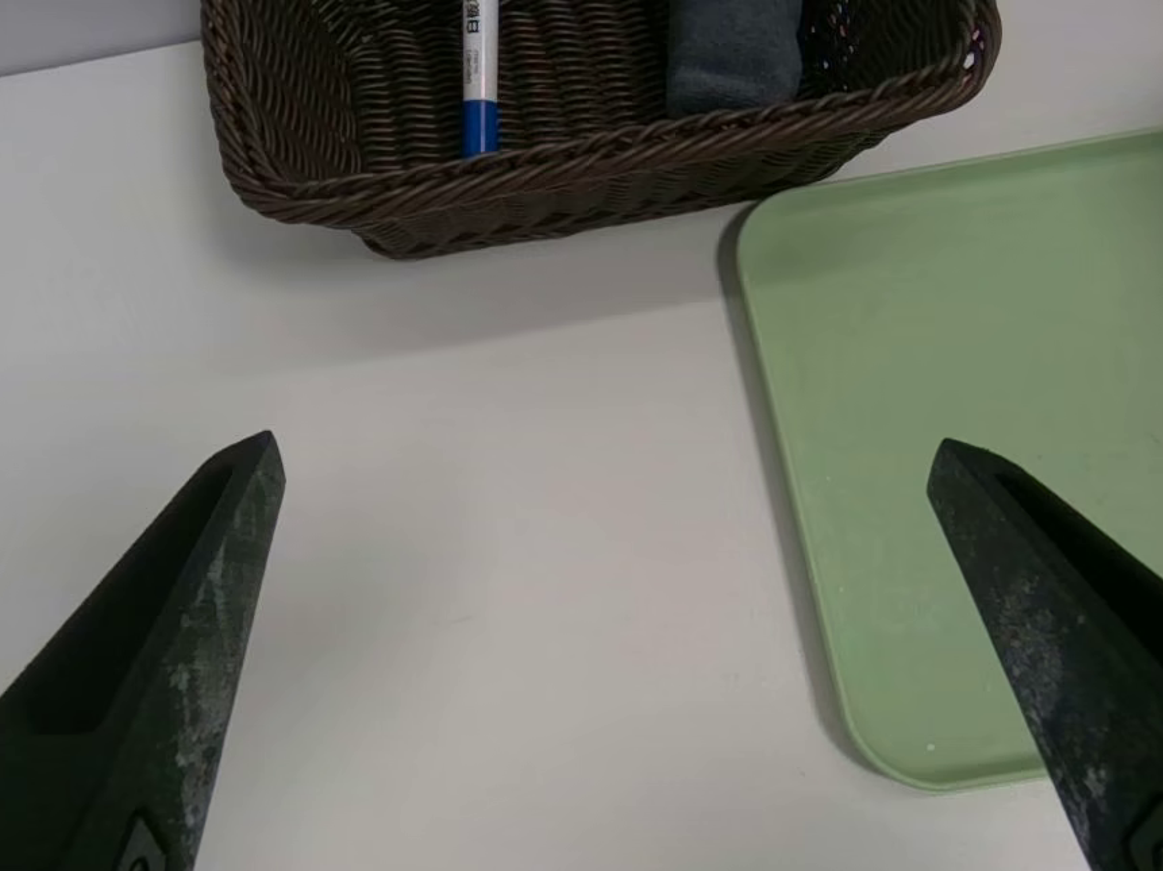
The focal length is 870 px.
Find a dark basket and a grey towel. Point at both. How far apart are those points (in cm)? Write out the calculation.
Dark basket: pixel (332, 69), depth ≈ 43.1 cm
Grey towel: pixel (735, 62), depth ≈ 37.3 cm
Offset in the image plane ≈ 18.9 cm
Depth offset = 43.1 - 37.3 = 5.8 cm
Total distance = √(offset in the image plane² + depth offset²) = √(18.9² + 5.8²) = 19.8 cm
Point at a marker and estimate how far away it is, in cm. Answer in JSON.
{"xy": [476, 76], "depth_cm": 39.0}
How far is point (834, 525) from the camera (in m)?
0.37
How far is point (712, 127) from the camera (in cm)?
32.0
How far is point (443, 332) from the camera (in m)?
0.41
